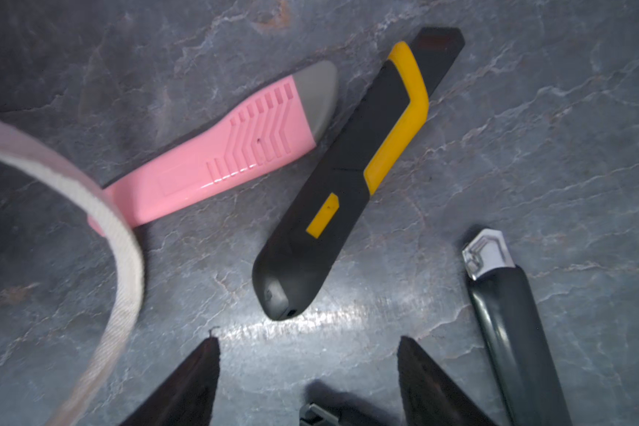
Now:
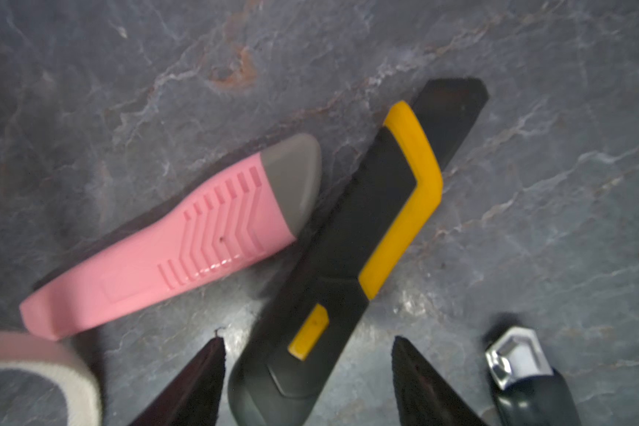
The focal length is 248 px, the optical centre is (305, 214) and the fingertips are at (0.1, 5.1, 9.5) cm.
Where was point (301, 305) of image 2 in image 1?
[318, 195]
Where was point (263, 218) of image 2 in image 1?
[292, 123]
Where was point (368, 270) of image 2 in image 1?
[371, 166]
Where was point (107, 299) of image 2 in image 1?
[161, 193]
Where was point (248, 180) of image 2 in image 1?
[283, 93]
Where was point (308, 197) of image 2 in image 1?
[326, 111]
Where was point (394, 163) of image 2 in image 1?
[393, 85]
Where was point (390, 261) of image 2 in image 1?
[388, 161]
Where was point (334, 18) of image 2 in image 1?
out of view
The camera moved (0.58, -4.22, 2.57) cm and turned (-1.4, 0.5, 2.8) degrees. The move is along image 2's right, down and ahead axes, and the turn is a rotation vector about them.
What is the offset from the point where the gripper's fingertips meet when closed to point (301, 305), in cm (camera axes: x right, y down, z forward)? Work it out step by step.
In image 1: (318, 195)
Lens distortion: small
With the camera's turn undone = (318, 195) rotated by (1.4, -0.5, -2.8) degrees = (315, 188)
Shift in y = 188 − 305 = -117 px
Pixels from centre = 188 − 214 = -26 px
Depth = (focal length × move down − pixels from centre × move ahead) ÷ shift = (248 × (-4.22) − (-26) × 2.57) ÷ (-117) = (-1046.56 − (-66.82)) ÷ (-117) = -979.74 ÷ (-117) = 8.4 cm
Right of the camera ≈ -0.1 cm
Down from the camera ≈ 2.9 cm
From the fingertips = (right, down, depth) − fingertips = (-0.1, 2.9, 8.4) − (0.1, 5.1, 9.5) = (-0.2, -2.2, -1.1) cm
Between the fingers? no
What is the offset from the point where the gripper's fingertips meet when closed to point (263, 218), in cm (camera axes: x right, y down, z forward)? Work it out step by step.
In image 1: (292, 123)
Lens distortion: small, but non-square pixels can throw off triangulation
Depth ≈ 8.7 cm
Right of the camera = (x − centre x) × depth ÷ focal length = (263 − 305) × 8.7 ÷ 248 = -1.5 cm
Down from the camera = (y − centre y) × depth ÷ focal length = (218 − 214) × 8.7 ÷ 248 = 0.1 cm
From the fingertips = (right, down, depth) − fingertips = (-1.5, 0.1, 8.7) − (0.1, 5.1, 9.5) = (-1.6, -5.0, -0.8) cm
Between the fingers? no
